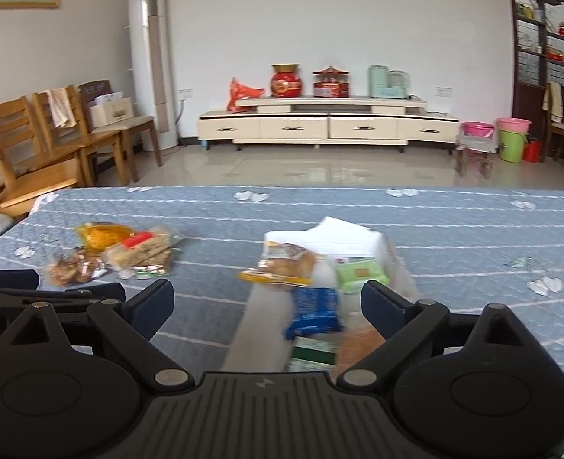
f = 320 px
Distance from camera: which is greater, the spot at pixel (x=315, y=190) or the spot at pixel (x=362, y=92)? The spot at pixel (x=362, y=92)
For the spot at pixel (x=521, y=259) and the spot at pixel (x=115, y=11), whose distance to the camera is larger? The spot at pixel (x=115, y=11)
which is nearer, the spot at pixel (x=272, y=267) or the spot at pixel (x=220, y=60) The spot at pixel (x=272, y=267)
